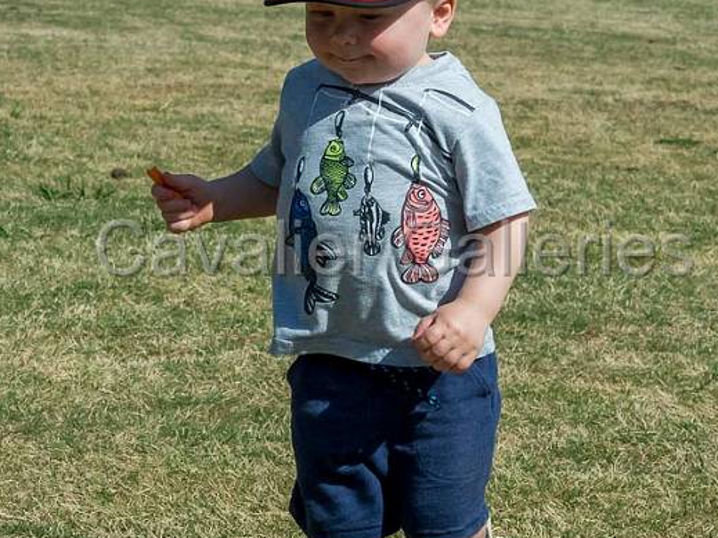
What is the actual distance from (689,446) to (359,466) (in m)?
1.83

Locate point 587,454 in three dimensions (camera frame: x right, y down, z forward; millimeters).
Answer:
(616, 500, 4525)

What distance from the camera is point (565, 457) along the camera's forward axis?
450 cm

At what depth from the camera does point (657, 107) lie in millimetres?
10358

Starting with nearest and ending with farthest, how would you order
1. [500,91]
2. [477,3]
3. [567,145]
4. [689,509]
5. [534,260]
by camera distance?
[689,509], [534,260], [567,145], [500,91], [477,3]

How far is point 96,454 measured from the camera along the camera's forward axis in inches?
175

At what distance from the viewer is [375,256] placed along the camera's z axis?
2.98 m

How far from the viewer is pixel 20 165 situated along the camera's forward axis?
7887mm

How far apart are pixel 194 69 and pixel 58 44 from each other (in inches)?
61.3

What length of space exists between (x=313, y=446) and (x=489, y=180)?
57 centimetres

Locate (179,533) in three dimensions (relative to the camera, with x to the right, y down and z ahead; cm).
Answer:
(-42, 62, 396)

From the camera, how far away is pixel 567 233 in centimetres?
695

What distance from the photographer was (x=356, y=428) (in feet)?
9.88

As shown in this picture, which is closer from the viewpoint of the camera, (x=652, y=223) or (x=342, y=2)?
(x=342, y=2)

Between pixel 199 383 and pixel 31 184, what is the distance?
109 inches

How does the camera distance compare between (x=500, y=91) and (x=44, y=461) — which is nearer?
(x=44, y=461)

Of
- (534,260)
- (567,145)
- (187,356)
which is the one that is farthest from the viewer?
(567,145)

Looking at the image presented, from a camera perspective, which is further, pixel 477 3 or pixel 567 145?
pixel 477 3

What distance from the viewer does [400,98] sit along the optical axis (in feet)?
9.80

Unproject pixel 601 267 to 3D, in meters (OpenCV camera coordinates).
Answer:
(0.93, -0.01, 6.45)

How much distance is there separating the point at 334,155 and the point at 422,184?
0.17 meters

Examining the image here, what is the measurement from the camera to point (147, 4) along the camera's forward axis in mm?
15129

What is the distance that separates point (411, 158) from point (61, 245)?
376 centimetres
